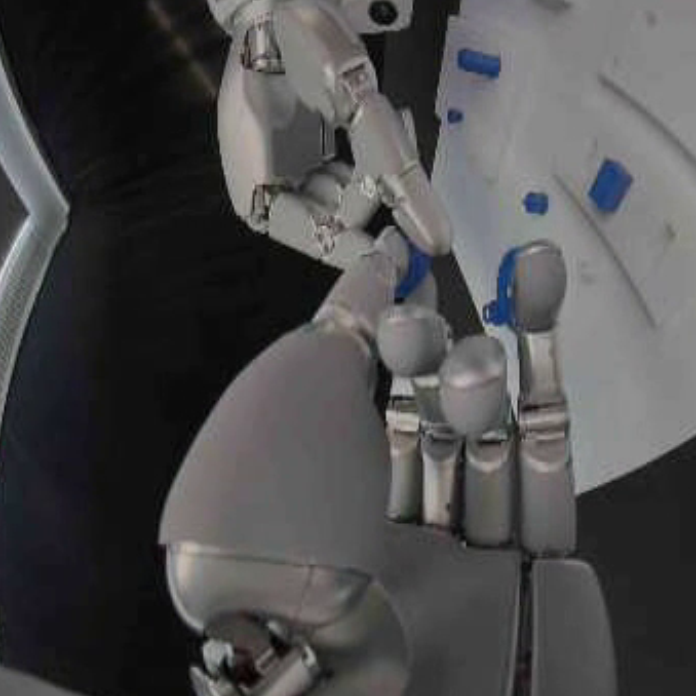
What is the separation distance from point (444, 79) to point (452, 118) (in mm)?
65

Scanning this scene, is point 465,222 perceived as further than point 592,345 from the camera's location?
Yes

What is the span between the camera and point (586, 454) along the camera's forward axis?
148 millimetres

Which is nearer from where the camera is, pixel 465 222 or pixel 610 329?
pixel 610 329

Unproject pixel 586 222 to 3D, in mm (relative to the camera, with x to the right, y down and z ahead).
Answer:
(152, -67, 130)

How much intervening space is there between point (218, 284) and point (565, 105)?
32.79 inches

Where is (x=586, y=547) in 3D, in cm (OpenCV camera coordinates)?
(19.3, 13.1, 14.9)

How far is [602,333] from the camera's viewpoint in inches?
5.13

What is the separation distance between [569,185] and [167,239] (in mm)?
1105

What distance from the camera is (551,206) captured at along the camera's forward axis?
0.526 feet

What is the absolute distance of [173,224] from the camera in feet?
2.92

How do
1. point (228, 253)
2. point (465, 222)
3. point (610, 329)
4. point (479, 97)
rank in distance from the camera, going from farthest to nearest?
point (228, 253), point (465, 222), point (479, 97), point (610, 329)

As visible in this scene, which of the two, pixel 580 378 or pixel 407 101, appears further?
pixel 407 101

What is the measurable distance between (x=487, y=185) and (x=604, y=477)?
0.23 m

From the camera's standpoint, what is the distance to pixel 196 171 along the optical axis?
3.340ft

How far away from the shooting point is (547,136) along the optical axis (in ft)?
0.48

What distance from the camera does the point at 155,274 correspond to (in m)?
0.80

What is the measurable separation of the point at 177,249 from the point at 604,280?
105.9cm

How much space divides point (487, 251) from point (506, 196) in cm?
5.7

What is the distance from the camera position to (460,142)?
10.34 inches

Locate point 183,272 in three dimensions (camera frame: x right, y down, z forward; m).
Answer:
(-0.528, -0.196, 0.796)

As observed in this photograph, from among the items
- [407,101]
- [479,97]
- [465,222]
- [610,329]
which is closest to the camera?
[610,329]

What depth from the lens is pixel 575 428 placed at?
159 millimetres
